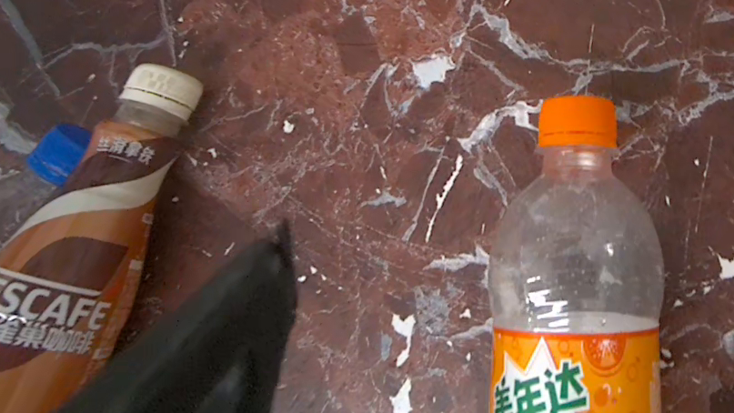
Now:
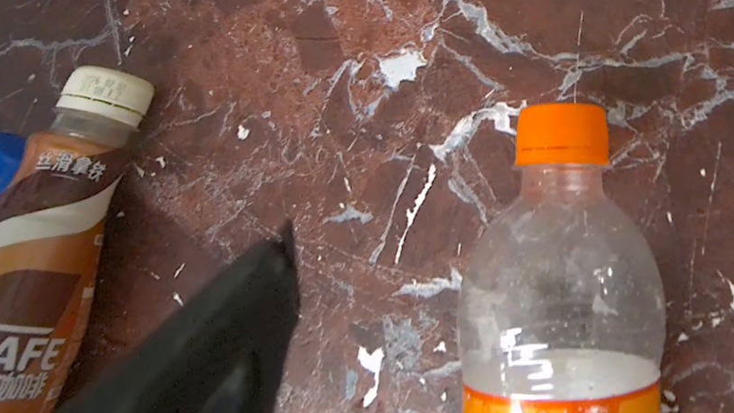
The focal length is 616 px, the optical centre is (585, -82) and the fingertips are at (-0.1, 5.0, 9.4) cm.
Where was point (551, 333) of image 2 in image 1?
[565, 297]
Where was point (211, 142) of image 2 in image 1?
[259, 135]
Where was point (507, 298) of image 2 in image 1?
[527, 269]
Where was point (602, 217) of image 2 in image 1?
[611, 197]
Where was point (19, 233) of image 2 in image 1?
[80, 205]
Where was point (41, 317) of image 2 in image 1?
[91, 280]
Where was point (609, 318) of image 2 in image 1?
[615, 287]
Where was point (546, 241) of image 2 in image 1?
[560, 220]
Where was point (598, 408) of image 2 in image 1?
[609, 342]
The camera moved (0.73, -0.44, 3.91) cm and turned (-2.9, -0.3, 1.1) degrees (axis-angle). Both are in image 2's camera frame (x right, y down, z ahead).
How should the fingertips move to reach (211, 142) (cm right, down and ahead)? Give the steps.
In image 1: (259, 135)
Lens distortion: small
With the camera's turn undone = (259, 135) rotated by (2.9, 0.3, -1.1) degrees = (272, 106)
Shift in x = 272 - 211 = 61 px
Pixels from centre = 272 - 585 = -313 px
Depth = (focal length * move right - pixels from centre * move ahead) / shift = (616 * 0.73 - (-313) * 3.91) / 61 = (449.68 - (-1223.83)) / 61 = 1673.51 / 61 = 27.4 cm
Right of the camera ≈ -16.6 cm
Down from the camera ≈ 9.3 cm
Offset = (right, down, depth) - fingertips = (-16.6, 9.3, 27.4) - (-0.1, 5.0, 9.4) = (-16.5, 4.3, 18.0) cm
Would the fingertips close on that exact spot? no
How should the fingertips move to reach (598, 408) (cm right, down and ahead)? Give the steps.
In image 1: (609, 342)
Lens distortion: small
With the camera's turn undone = (609, 342) rotated by (2.9, 0.3, -1.1) degrees = (619, 297)
Shift in y = 297 - 408 = -111 px
Pixels from centre = 297 - (-82) = 379 px
Depth = (focal length * move down - pixels from centre * move ahead) / shift = (616 * (-0.44) - 379 * 3.91) / (-111) = (-271.04 - 1481.89) / (-111) = -1752.93 / (-111) = 15.8 cm
Right of the camera ≈ 0.4 cm
Down from the camera ≈ 11.8 cm
Offset = (right, down, depth) - fingertips = (0.4, 11.8, 15.8) - (-0.1, 5.0, 9.4) = (0.5, 6.8, 6.4) cm
Would the fingertips close on that exact spot? no
